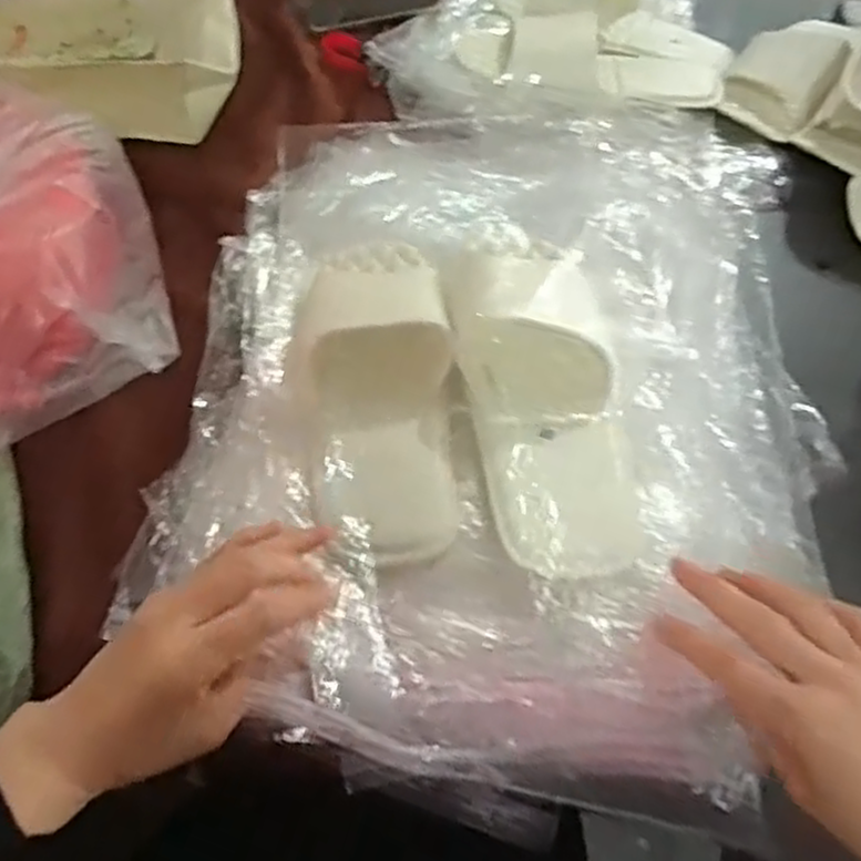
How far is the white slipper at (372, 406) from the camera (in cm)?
55.7
